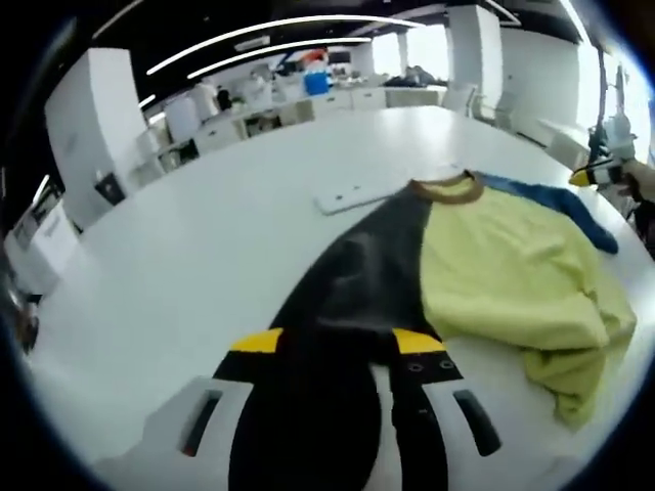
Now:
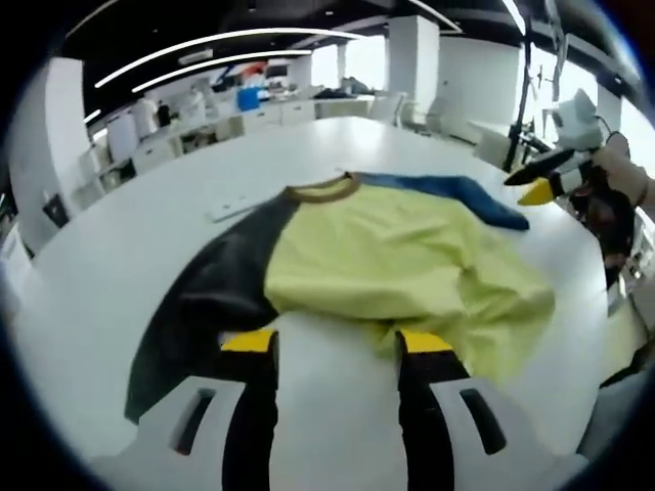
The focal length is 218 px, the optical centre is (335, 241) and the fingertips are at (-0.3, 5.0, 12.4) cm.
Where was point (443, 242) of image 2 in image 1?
[570, 264]
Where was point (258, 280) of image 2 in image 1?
[412, 299]
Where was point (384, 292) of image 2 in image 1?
[555, 321]
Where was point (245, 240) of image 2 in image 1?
[379, 244]
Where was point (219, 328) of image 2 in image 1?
[368, 360]
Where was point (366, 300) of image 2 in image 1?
[538, 329]
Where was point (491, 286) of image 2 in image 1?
[604, 314]
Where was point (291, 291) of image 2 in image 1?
[457, 315]
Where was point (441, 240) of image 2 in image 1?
[567, 261]
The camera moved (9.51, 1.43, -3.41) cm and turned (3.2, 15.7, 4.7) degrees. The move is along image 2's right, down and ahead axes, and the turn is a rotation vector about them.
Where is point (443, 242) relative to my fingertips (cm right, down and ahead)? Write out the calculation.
Same point in image 1: (570, 264)
Lens distortion: too large to triangulate
Estimated depth ≈ 24.1 cm
Right of the camera ≈ 13.1 cm
Down from the camera ≈ 0.2 cm
From the fingertips = (right, down, depth) - fingertips = (13.1, 0.2, 24.1) - (-0.3, 5.0, 12.4) = (13.4, -4.8, 11.7) cm
Between the fingers? no
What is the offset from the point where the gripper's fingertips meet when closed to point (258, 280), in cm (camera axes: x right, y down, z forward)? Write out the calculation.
Same point in image 1: (412, 299)
Lens distortion: too large to triangulate
Estimated depth ≈ 19.6 cm
Right of the camera ≈ -7.4 cm
Down from the camera ≈ 3.8 cm
From the fingertips = (right, down, depth) - fingertips = (-7.4, 3.8, 19.6) - (-0.3, 5.0, 12.4) = (-7.1, -1.2, 7.2) cm
Between the fingers? no
